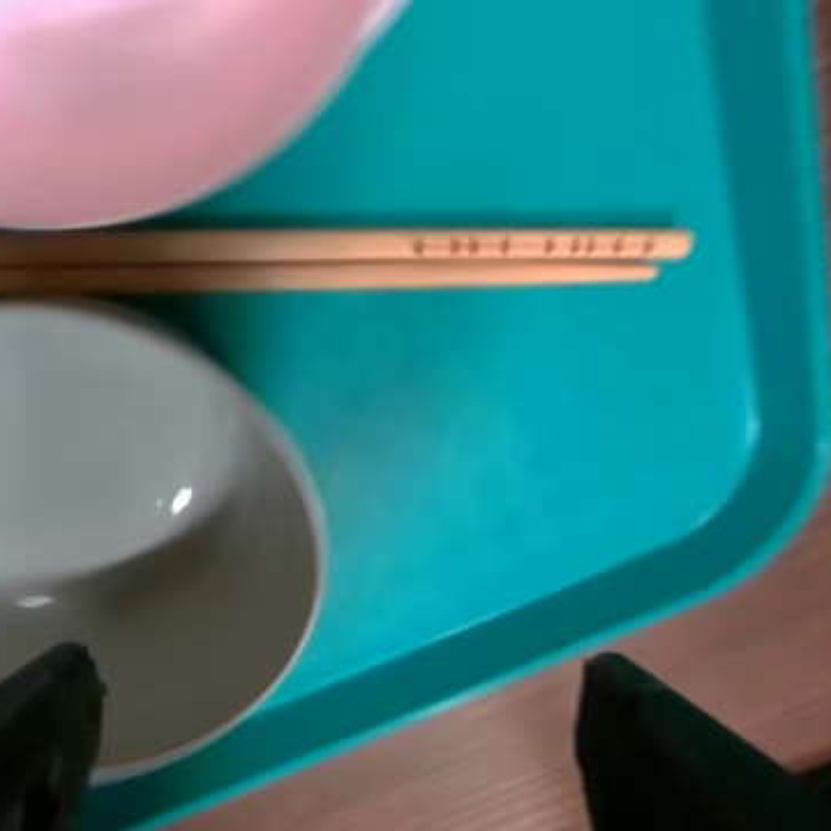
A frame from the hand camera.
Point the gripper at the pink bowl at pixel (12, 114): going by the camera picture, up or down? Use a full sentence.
Aiming the end effector at the pink bowl at pixel (12, 114) requires, in the camera image, a move up.
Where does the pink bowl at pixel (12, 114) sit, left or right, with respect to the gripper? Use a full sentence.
With respect to the fingers, the pink bowl at pixel (12, 114) is located on the left.
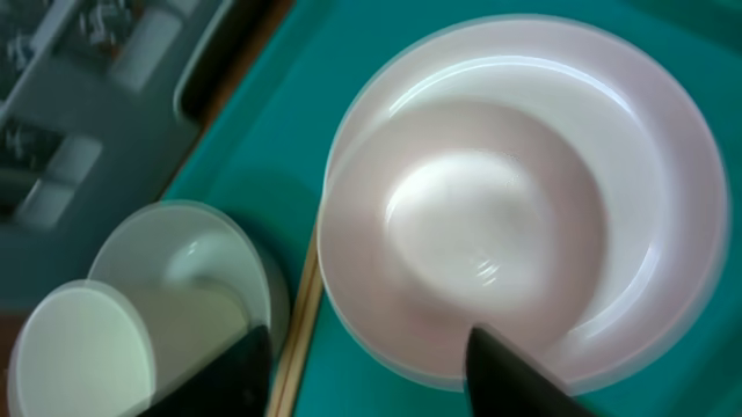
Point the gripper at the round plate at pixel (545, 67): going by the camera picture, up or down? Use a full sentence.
Aiming the end effector at the round plate at pixel (545, 67) requires, in the camera image, a move up.
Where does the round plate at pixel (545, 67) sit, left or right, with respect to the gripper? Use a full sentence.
With respect to the fingers, the round plate at pixel (545, 67) is located on the right.
